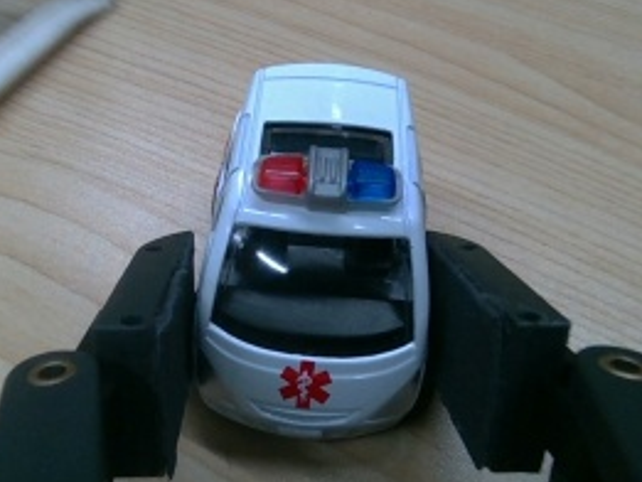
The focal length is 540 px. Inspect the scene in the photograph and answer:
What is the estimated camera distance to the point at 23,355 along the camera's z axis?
103 mm

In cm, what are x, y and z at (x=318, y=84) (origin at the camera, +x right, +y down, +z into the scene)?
(-0.1, -2.7, 9.4)

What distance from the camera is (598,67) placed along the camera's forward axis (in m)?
0.164

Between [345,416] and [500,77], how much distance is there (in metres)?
0.116

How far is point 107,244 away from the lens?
0.118 metres

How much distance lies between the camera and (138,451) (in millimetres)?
67

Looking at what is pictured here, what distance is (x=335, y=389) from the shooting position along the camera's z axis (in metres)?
0.079

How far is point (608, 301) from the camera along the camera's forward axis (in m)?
0.124

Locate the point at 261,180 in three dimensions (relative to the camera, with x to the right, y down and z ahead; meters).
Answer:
(-0.009, -0.009, 0.082)

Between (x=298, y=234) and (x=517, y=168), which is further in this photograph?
(x=517, y=168)

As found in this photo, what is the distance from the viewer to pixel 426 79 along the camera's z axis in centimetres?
15.5

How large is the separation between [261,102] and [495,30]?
0.353 ft

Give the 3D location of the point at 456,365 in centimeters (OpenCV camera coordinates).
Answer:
(2.0, 1.8, 8.2)

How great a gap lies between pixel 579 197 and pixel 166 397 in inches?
4.44

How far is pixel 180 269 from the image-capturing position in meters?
0.082

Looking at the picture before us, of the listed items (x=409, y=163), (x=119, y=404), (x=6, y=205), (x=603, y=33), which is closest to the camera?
(x=119, y=404)

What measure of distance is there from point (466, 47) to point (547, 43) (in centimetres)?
2.5

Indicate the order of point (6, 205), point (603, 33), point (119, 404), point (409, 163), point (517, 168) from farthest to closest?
point (603, 33)
point (517, 168)
point (6, 205)
point (409, 163)
point (119, 404)

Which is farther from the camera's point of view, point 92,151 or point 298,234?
point 92,151

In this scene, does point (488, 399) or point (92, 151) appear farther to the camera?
point (92, 151)

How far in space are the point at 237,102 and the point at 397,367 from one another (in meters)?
0.092

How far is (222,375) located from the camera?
0.080 meters

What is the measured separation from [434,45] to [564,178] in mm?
55
